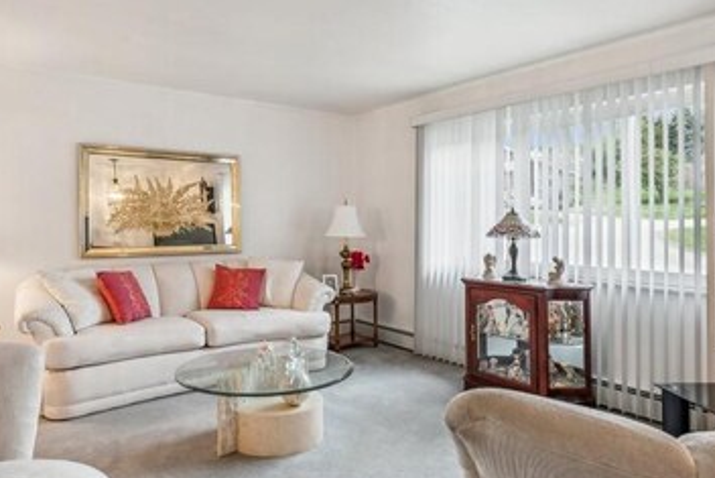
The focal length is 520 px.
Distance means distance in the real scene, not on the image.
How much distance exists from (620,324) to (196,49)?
132 inches

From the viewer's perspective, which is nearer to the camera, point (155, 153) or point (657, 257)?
point (657, 257)

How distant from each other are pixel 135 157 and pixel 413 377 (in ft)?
9.69

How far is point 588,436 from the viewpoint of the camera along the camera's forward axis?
673 mm

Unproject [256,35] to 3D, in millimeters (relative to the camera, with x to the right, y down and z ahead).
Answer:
(-633, -1269, 3232)

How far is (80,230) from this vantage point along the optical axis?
4138 mm

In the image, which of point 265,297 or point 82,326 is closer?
point 82,326

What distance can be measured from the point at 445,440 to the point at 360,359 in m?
1.87

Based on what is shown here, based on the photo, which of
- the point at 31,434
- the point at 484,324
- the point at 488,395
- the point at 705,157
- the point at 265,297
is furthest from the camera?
the point at 265,297

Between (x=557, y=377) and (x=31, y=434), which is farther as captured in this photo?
(x=557, y=377)

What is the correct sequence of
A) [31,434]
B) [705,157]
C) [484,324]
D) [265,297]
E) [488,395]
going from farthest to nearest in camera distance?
[265,297] > [484,324] > [705,157] > [31,434] > [488,395]

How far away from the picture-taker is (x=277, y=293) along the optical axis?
4660 mm

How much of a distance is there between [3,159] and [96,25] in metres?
1.52

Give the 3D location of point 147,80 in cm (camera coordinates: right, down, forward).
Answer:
(-176, -132, 428)

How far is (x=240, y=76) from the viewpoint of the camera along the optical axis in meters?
4.16

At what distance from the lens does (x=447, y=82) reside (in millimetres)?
4391

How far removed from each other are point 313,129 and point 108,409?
330 cm

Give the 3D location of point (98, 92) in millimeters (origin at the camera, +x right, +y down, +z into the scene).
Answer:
(-2137, -1204, 4215)

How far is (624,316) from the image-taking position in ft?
11.4

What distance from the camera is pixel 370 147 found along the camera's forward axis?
5.51 m

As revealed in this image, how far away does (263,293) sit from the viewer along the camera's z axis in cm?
461

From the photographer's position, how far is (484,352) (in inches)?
154

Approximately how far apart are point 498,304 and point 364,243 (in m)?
2.11
